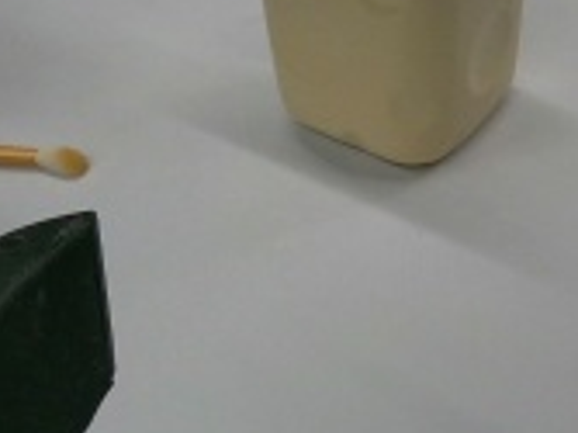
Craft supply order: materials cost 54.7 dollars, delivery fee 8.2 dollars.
What distance is the spot at x=240, y=289 from the camera at? No need to be exact. Use a full sentence.
From the viewpoint of this photo, the spot at x=240, y=289 is 261 mm away.
Say how much deeper the brush at x=5, y=154 sits than the spot at x=365, y=19. No need to be exact. Use a full sentence.
The brush at x=5, y=154 sits deeper in the scene than the spot at x=365, y=19, by 81 mm.
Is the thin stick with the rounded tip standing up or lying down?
It appears to be lying down on the surface.
For this image, determine the depth of the spot at x=171, y=306. No need to be exact. Use a full sentence.
The camera's distance to the spot at x=171, y=306 comes out to 260 mm.
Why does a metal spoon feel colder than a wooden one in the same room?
Metal conducts heat away from your hand faster than wood does.
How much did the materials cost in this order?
The materials cost 54.7 dollars.
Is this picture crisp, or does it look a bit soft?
It looks soft and slightly blurry, with little fine detail.
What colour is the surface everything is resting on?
Pale grey or off-white
